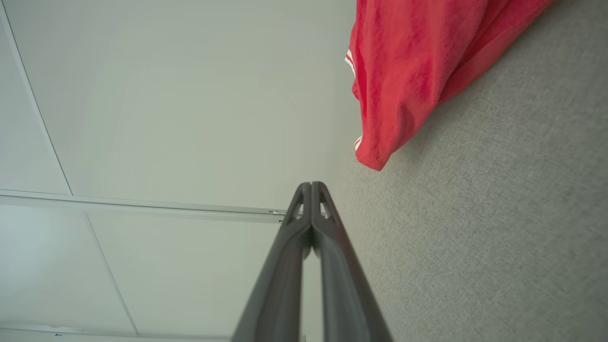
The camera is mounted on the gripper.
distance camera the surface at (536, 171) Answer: around 5 inches
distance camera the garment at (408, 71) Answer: around 6 inches
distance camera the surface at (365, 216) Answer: around 11 inches
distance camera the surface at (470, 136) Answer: around 6 inches
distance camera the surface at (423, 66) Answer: around 6 inches
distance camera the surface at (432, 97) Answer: around 6 inches
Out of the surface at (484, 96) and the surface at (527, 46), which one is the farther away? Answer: the surface at (484, 96)
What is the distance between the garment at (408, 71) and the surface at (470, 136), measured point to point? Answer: around 2 inches
